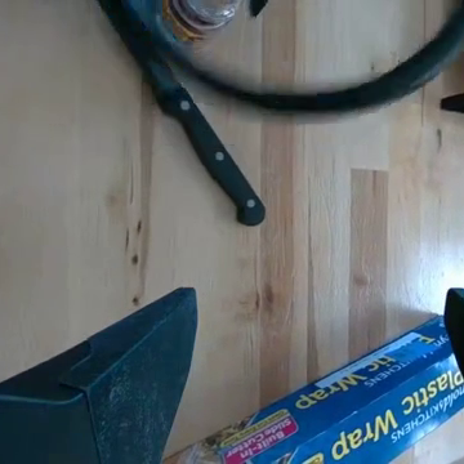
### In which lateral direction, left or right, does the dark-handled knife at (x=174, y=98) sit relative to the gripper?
Left

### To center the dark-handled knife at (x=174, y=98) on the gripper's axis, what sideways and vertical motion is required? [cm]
Left: 8.0 cm / up: 4.2 cm

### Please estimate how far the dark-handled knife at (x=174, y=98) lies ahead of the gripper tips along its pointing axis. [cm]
18.4 cm

